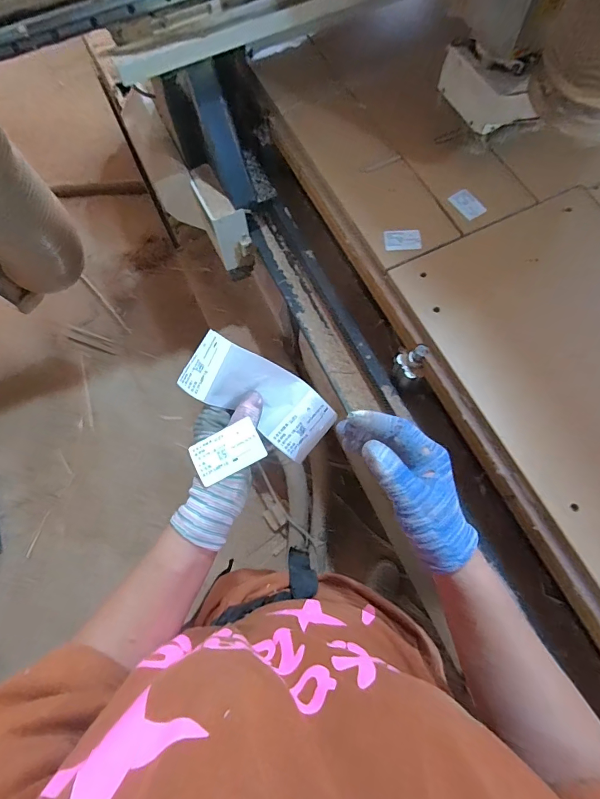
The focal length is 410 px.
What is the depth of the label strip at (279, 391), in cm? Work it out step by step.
Edge pixels: (193, 353), (324, 435)
True size ~ 14.4 cm
Size in pixels = sqrt((324 - 193)**2 + (435 - 353)**2) = 155 px
Distance = focal length * true size / size in pixels = 410 * 14.4 / 155 = 38.1 cm
